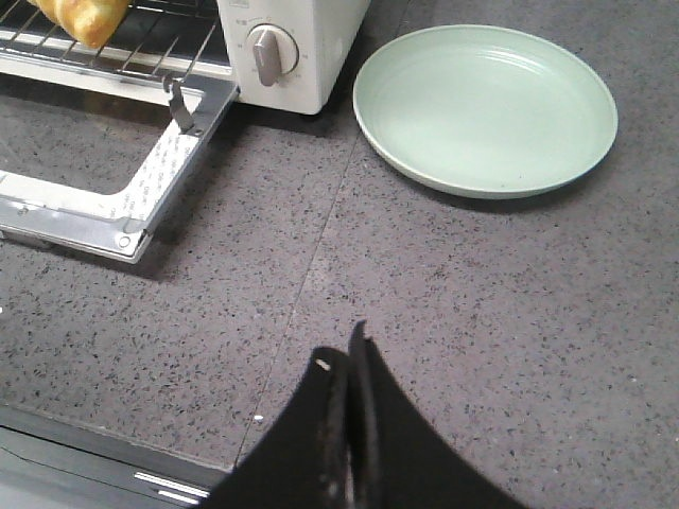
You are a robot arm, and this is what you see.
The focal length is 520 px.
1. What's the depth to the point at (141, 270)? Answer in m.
0.342 m
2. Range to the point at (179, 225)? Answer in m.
0.364 m
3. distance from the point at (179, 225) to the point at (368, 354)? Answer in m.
0.284 m
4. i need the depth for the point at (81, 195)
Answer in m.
0.339 m
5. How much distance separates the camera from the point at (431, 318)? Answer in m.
0.318 m
